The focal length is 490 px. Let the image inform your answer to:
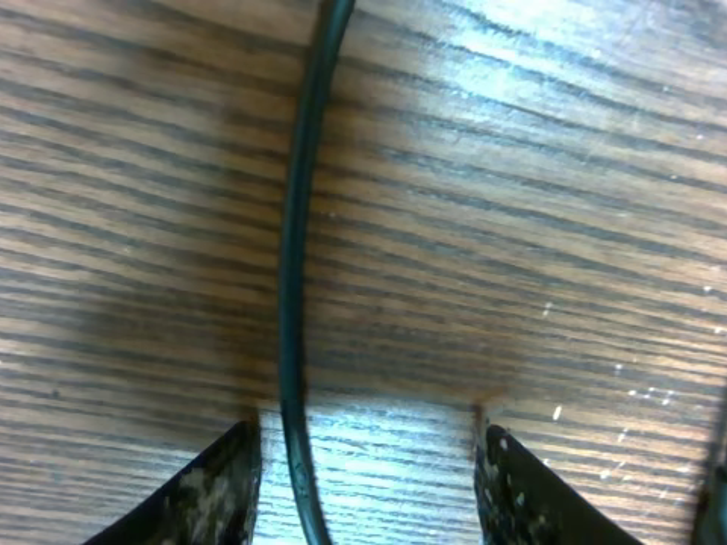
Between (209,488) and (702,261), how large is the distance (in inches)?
3.59

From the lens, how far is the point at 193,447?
9.6cm

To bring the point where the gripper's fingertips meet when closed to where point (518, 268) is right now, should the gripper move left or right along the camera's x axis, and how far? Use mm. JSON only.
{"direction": "right", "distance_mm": 27}

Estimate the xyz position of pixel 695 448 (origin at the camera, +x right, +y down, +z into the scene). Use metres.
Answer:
(0.070, 0.037, 0.101)

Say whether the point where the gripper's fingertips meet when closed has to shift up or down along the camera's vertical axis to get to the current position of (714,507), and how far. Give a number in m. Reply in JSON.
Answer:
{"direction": "down", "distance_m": 0.017}

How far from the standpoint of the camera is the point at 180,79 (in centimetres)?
7.5

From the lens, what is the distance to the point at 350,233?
0.084 m

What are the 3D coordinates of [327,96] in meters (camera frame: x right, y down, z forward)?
(-0.006, -0.028, 0.077)

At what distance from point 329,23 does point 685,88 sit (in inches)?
2.28

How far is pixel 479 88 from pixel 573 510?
0.203 feet

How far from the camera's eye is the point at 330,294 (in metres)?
0.087

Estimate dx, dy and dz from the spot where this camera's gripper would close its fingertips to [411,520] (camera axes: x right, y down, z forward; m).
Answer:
(0.010, 0.019, 0.009)

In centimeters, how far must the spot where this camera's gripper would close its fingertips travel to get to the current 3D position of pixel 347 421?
0.6

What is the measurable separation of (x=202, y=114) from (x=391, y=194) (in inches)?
1.28

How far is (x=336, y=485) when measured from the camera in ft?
0.329

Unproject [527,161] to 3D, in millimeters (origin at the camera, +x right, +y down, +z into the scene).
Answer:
(27, -18, 81)

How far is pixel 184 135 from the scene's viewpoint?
78 mm

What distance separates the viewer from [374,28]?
7.4cm

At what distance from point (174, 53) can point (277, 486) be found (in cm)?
8.1

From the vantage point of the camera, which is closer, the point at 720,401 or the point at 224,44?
the point at 224,44

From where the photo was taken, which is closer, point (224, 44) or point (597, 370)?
point (224, 44)

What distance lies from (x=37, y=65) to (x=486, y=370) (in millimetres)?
90

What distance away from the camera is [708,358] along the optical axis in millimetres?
94

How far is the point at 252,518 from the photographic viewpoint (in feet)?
0.307
